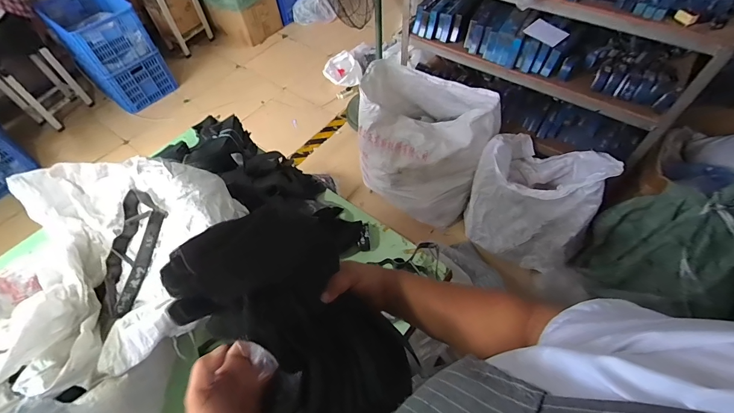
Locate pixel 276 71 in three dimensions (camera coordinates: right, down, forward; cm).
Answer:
(-67.5, -100.8, 261.9)

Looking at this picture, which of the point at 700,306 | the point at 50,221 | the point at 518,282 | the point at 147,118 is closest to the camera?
the point at 50,221

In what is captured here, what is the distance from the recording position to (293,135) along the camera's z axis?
7.897 feet

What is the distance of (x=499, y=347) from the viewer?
1.411 feet

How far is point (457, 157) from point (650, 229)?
2.445 ft

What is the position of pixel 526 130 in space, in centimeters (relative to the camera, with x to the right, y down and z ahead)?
(74.9, -35.7, 163.7)

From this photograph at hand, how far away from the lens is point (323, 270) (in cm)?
44.9

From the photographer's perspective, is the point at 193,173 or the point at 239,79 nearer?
the point at 193,173

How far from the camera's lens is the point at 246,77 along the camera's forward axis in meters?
2.617

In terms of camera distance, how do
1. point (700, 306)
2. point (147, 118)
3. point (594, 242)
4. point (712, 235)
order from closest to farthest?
point (712, 235), point (700, 306), point (594, 242), point (147, 118)

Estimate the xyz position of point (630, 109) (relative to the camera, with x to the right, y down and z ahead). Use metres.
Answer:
(1.028, -0.380, 1.364)

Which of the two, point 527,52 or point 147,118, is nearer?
point 527,52

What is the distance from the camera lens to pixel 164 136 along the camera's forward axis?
234.2 centimetres

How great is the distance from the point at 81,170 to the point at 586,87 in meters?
1.614

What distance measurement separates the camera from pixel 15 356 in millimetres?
582

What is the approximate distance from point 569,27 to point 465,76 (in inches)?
21.86

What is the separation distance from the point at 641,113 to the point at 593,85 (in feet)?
0.785

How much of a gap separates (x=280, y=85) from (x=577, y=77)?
76.42 inches

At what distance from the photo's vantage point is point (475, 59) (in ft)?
4.872

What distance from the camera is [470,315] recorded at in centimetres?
45.3

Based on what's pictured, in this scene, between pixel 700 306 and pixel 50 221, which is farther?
pixel 700 306

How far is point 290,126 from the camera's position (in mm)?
2437

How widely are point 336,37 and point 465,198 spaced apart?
1.730 meters
